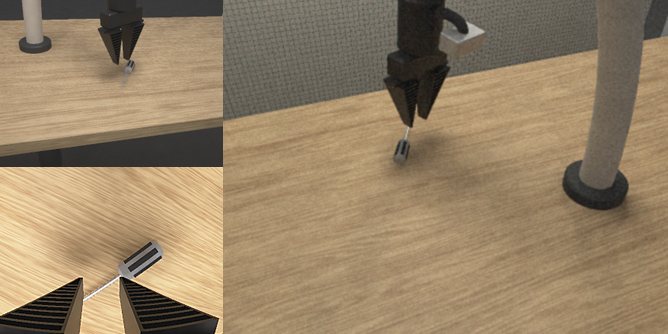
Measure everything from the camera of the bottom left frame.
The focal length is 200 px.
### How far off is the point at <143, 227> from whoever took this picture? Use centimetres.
The camera sees the point at <143, 227> at a depth of 19.0 cm.

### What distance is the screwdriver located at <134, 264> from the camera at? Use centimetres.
From the lens, the screwdriver located at <134, 264> is about 17.9 cm away.

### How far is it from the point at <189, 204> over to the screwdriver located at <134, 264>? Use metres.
Straight-line distance, the point at <189, 204> to the screwdriver located at <134, 264>: 0.084 m.

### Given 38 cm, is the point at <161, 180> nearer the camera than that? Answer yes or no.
yes

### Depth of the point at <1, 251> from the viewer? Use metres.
Looking through the camera, the point at <1, 251> is about 0.182 m away.

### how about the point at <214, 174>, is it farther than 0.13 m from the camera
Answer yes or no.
yes

